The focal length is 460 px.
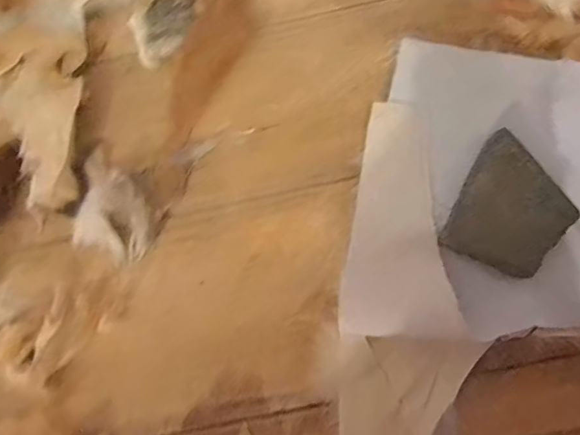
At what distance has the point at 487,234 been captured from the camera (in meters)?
0.429

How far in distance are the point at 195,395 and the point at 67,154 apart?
0.975 ft

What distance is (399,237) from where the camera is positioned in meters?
0.454

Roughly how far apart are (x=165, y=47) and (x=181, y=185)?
16.8 centimetres

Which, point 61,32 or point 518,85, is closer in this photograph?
point 518,85

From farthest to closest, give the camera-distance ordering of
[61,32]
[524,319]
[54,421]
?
[61,32], [54,421], [524,319]

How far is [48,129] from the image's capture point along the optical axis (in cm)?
54.7

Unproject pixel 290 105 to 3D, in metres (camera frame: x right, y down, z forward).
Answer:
(0.002, -0.132, 0.526)

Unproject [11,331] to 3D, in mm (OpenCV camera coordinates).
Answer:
(-281, 112, 525)

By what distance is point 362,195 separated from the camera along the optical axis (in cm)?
47.8

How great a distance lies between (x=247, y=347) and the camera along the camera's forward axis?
0.490m

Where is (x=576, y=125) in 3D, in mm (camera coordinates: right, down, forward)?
(304, -97, 451)

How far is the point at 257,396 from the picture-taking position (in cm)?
48.1

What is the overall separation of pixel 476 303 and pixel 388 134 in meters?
0.193

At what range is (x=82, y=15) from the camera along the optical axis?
22.73 inches

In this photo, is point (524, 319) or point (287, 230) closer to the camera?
point (524, 319)

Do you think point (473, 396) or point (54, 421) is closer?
point (473, 396)

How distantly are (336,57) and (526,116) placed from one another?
23.0 cm

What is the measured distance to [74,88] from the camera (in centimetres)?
55.8

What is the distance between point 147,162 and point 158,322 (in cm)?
17.3

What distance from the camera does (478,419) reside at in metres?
0.441

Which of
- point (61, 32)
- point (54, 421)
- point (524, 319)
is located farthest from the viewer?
point (61, 32)

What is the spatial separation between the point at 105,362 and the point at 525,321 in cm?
41.6
